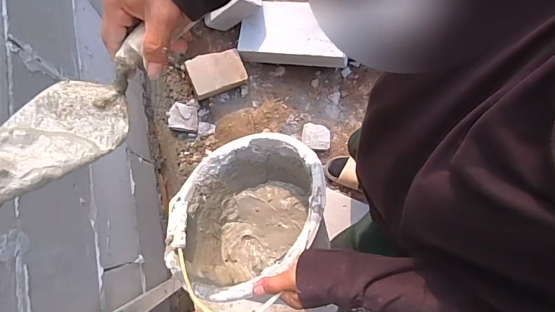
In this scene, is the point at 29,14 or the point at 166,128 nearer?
the point at 29,14

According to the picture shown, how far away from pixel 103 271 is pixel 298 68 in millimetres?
1000

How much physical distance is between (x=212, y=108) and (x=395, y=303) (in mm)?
1073

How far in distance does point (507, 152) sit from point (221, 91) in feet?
3.778

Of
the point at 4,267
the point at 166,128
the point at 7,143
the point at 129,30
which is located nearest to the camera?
the point at 7,143

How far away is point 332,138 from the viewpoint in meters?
1.350

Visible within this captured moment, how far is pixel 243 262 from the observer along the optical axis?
650mm

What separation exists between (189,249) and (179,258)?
0.030 meters

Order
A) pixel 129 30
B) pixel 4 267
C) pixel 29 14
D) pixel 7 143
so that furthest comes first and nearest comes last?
pixel 29 14
pixel 4 267
pixel 129 30
pixel 7 143

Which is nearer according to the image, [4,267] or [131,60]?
[131,60]

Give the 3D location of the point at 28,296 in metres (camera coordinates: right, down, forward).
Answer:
(-0.314, 0.177, 0.447)

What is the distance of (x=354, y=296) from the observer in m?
0.406

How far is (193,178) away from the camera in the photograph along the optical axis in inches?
24.65

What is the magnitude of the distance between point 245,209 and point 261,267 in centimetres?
11.3

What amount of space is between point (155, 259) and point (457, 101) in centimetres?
85.1

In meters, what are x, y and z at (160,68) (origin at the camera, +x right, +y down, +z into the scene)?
(-0.111, -0.083, 0.336)

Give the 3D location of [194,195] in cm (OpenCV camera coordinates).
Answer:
(-14.6, 7.0, 62.7)

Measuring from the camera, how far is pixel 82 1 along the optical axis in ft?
2.526

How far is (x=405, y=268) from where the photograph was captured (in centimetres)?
41.0

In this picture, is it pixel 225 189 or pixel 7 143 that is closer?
pixel 7 143

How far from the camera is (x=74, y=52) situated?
2.253 feet

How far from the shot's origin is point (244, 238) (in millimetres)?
668

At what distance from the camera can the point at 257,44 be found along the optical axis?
1289 millimetres
